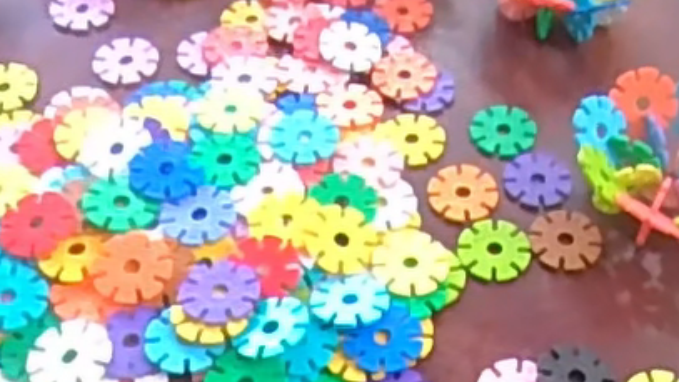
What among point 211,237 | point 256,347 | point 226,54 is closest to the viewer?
point 256,347

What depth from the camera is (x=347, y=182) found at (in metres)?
0.443

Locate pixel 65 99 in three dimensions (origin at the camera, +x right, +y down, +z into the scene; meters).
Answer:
(-0.130, -0.043, 0.490)

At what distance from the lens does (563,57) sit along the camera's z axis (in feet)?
1.669

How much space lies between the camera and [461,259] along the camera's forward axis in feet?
1.382

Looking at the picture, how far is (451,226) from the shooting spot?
0.434m

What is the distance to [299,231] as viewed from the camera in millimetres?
423

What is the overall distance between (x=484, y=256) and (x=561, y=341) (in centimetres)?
5.3

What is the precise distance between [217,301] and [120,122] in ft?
0.360

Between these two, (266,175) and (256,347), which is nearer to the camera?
(256,347)

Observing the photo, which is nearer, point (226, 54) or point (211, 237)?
point (211, 237)

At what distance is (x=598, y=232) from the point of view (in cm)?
42.8

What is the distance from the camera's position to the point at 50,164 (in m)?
0.457

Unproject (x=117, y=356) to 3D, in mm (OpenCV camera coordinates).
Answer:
(-86, 65, 394)

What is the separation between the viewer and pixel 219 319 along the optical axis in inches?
15.52

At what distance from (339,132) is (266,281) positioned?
0.090m

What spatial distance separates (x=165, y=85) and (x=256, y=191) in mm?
91

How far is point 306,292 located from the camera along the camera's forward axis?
40.6 centimetres

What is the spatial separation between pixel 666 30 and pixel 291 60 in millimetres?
195

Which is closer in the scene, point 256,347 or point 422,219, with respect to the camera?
point 256,347

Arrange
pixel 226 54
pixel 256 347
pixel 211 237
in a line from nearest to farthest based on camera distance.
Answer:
pixel 256 347 < pixel 211 237 < pixel 226 54

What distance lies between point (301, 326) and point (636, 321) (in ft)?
0.459

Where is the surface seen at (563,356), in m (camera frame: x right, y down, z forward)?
(0.090, 0.066, 0.387)
